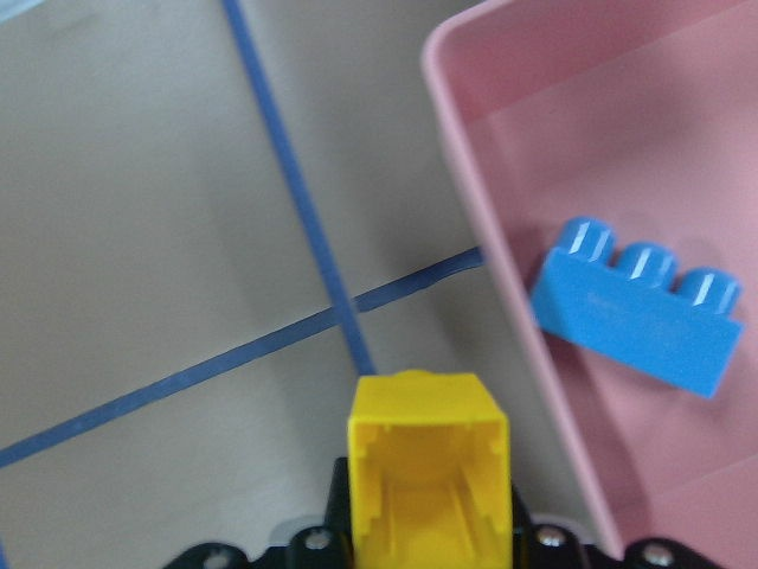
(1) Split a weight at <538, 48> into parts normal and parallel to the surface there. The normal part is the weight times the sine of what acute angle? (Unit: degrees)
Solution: 3
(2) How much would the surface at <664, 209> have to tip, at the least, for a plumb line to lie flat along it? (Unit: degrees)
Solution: 90
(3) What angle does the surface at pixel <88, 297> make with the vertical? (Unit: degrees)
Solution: 90
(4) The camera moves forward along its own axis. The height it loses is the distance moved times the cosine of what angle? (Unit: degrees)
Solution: 6
